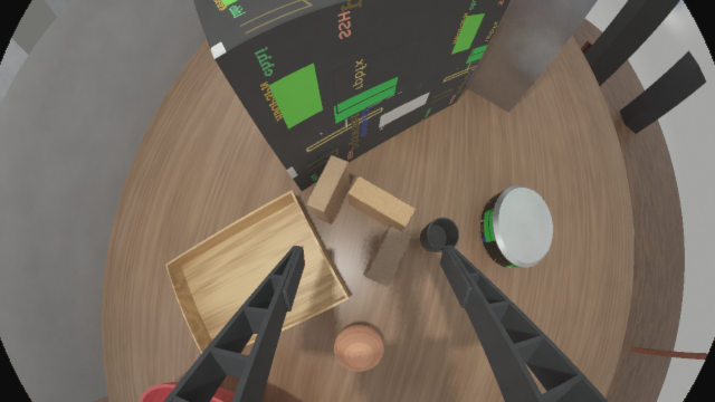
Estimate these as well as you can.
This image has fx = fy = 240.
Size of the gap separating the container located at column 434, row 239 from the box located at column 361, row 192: 1.8 centimeters
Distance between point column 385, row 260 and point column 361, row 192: 6.4 centimeters
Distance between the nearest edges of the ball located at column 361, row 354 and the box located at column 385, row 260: 4.1 centimeters
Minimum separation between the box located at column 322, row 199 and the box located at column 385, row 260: 4.8 centimeters
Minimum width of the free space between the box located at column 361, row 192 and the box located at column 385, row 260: 1.0 centimeters
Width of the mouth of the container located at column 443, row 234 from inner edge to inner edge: 2.8 centimeters
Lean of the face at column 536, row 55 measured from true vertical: 0 deg
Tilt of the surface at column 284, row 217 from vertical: 90 deg
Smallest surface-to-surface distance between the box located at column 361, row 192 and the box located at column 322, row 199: 0.7 centimeters
